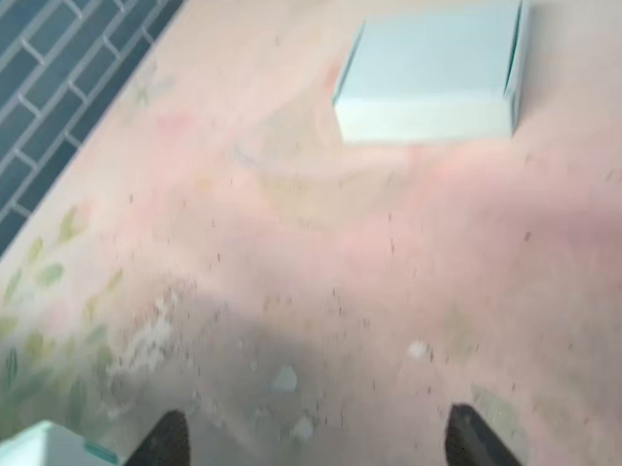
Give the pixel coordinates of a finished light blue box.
(430, 72)
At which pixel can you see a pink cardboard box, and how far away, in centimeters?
pink cardboard box not found
